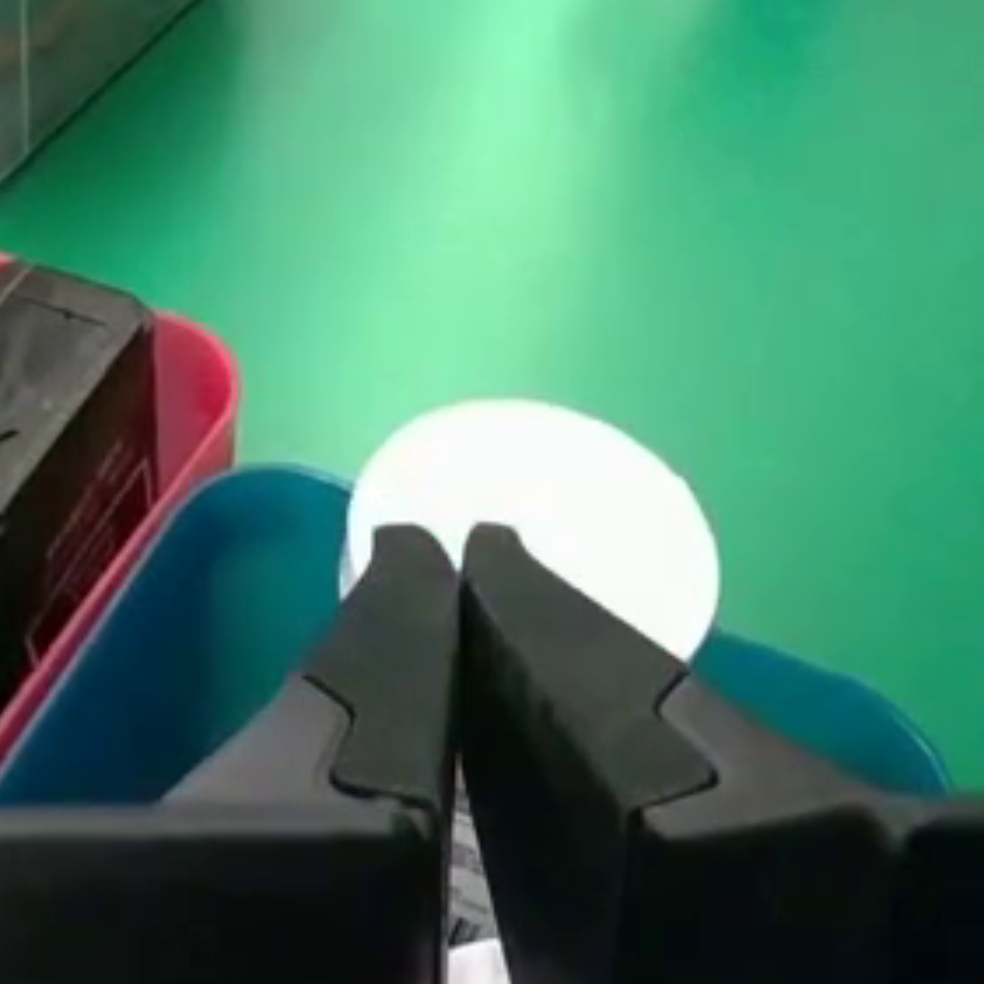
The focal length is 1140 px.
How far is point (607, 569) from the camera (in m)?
0.126
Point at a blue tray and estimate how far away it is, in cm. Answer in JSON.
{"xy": [127, 667], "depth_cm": 18.2}
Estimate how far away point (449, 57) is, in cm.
42.6
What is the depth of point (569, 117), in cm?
40.6
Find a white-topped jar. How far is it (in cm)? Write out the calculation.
Pixel: (558, 506)
Opposite edges: (360, 481), (717, 551)
Size in the image = sqrt((717 - 360)^2 + (551 - 481)^2) = 364 px
Real size: about 4.2 cm
Depth = focal length * real size / size in the image = 1140 * 4.2 / 364 = 13.2 cm
